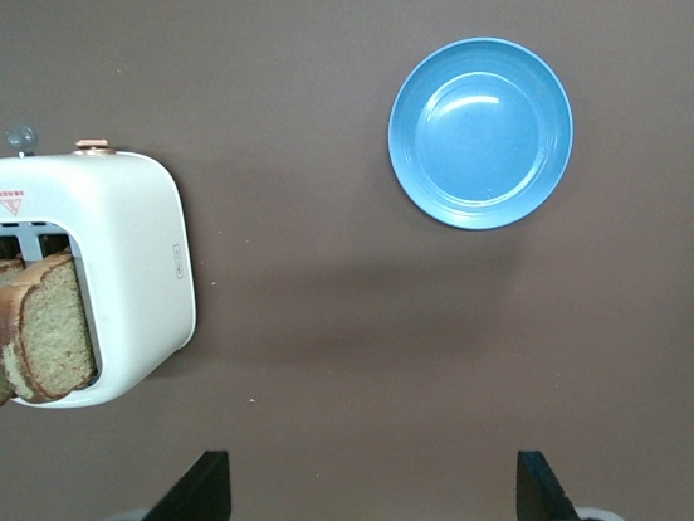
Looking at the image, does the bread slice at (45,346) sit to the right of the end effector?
no
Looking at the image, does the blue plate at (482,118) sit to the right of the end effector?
yes
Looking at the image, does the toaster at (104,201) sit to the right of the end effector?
no
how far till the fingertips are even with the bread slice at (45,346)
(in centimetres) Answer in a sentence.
Ignoring sideways offset, the bread slice at (45,346) is ahead of the fingertips along the tool axis by 20.8 cm.
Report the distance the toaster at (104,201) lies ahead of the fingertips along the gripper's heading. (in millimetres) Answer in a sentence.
Looking down the gripper's axis, the fingertips are behind the toaster at (104,201) by 256 mm.
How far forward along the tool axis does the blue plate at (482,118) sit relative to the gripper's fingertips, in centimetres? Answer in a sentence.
The forward offset of the blue plate at (482,118) from the gripper's fingertips along the gripper's pointing direction is 39.0 cm.
